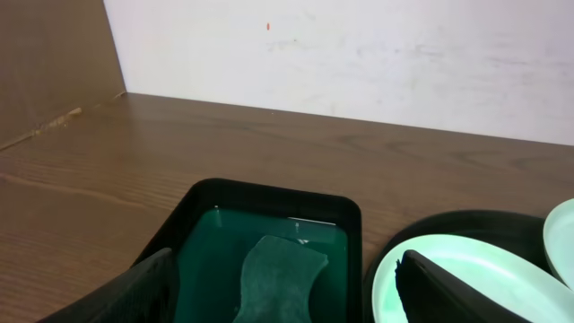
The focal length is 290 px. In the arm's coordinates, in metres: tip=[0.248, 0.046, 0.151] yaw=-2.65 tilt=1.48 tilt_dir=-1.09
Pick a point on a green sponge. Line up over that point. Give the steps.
Green sponge: pixel (283, 266)
Where the gripper would land: below the picture
Offset right in the picture ≈ 0.002 m
Offset up in the picture ≈ 0.106 m
Picture right, in the arm's axes = (cos(yaw), sin(yaw)) = (cos(-2.65), sin(-2.65)) = (-0.882, -0.472)
Picture up, in the arm's axes = (-sin(yaw), cos(yaw)) = (0.472, -0.882)
Move = offset right × picture right + offset up × picture up = 0.002 × (-0.882, -0.472) + 0.106 × (0.472, -0.882) = (0.048, -0.094) m
Goal = tip + move = (0.248, 0.046) + (0.048, -0.094) = (0.296, -0.048) m
Length of the move = √(0.048² + (-0.094)²) = 0.106 m
Lined up to begin with (within 0.02 m)? 0.106 ≥ 0.02, so no
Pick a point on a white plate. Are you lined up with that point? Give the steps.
White plate: pixel (559, 223)
Where the gripper would land: below the picture
Offset right in the picture ≈ 0.294 m
Offset up in the picture ≈ 0.164 m
Picture right, in the arm's axes = (cos(yaw), sin(yaw)) = (cos(-2.65), sin(-2.65)) = (-0.882, -0.472)
Picture up, in the arm's axes = (-sin(yaw), cos(yaw)) = (0.472, -0.882)
Move = offset right × picture right + offset up × picture up = 0.294 × (-0.882, -0.472) + 0.164 × (0.472, -0.882) = (-0.182, -0.283) m
Goal = tip + move = (0.248, 0.046) + (-0.182, -0.283) = (0.066, -0.237) m
Length of the move = √((-0.182)² + (-0.283)²) = 0.336 m
Lined up (within 0.02 m)? 0.336 ≥ 0.02, so no
